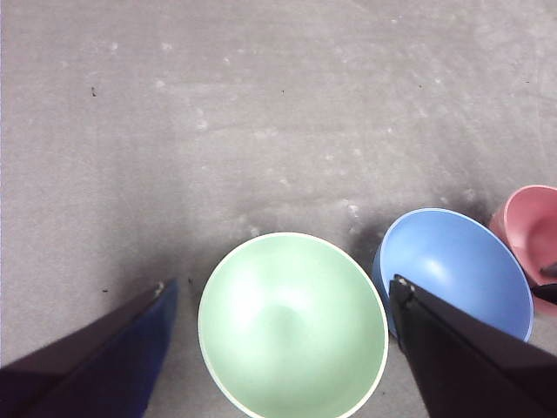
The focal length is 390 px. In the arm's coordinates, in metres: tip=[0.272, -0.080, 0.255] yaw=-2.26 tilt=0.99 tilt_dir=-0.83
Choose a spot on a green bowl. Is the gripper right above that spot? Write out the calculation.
Green bowl: pixel (293, 326)
Where the gripper would land: (234, 392)
Gap right in the picture ≈ 0.057 m
Gap up in the picture ≈ 0.070 m
Picture right, in the arm's axes = (cos(yaw), sin(yaw)) = (cos(-2.26), sin(-2.26)) = (-0.636, -0.772)
Picture up, in the arm's axes = (-sin(yaw), cos(yaw)) = (0.772, -0.636)
Move = gap right × picture right + gap up × picture up = 0.057 × (-0.636, -0.772) + 0.070 × (0.772, -0.636) = (0.018, -0.089) m
Goal = tip + move = (0.272, -0.080) + (0.018, -0.089) = (0.290, -0.169) m
Distance to move = √(0.018² + (-0.089)²) = 0.091 m
Lined up (within 0.02 m)? 0.091 ≥ 0.02, so no
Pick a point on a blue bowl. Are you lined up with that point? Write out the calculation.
Blue bowl: pixel (453, 268)
Where the gripper would land: (234, 392)
Gap right in the picture ≈ 0.228 m
Gap up in the picture ≈ 0.137 m
Picture right, in the arm's axes = (cos(yaw), sin(yaw)) = (cos(-2.26), sin(-2.26)) = (-0.636, -0.772)
Picture up, in the arm's axes = (-sin(yaw), cos(yaw)) = (0.772, -0.636)
Move = gap right × picture right + gap up × picture up = 0.228 × (-0.636, -0.772) + 0.137 × (0.772, -0.636) = (-0.039, -0.263) m
Goal = tip + move = (0.272, -0.080) + (-0.039, -0.263) = (0.233, -0.343) m
Distance to move = √((-0.039)² + (-0.263)²) = 0.266 m
Lined up (within 0.02 m)? 0.266 ≥ 0.02, so no
